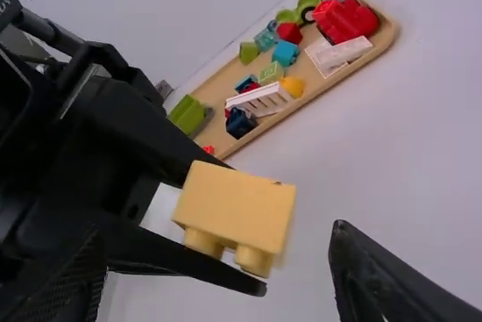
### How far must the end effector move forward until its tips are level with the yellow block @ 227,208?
Estimated 0.005 meters.

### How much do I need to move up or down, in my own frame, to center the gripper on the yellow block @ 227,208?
Jog 0.007 meters up.

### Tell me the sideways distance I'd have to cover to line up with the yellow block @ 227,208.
For the yellow block @ 227,208: 0.003 meters to the right.

